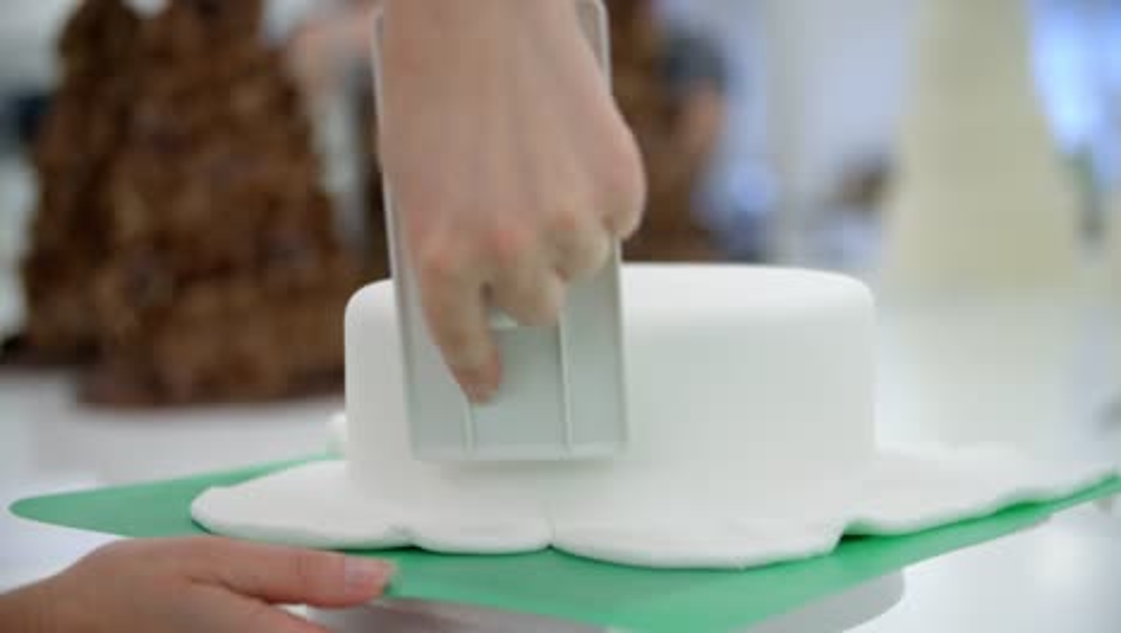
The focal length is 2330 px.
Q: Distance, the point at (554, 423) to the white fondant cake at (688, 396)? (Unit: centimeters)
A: 5.8
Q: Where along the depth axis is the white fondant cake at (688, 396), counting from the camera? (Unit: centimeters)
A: 90.6
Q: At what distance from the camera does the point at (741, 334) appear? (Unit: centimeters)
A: 91.4
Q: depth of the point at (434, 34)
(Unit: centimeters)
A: 82.2
